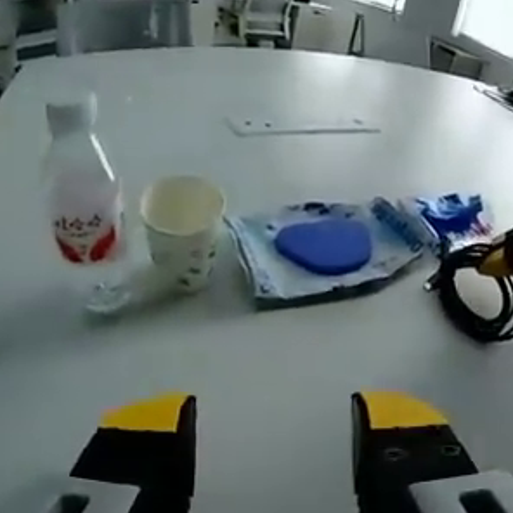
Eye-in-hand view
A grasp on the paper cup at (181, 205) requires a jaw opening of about 5.2 centimeters.
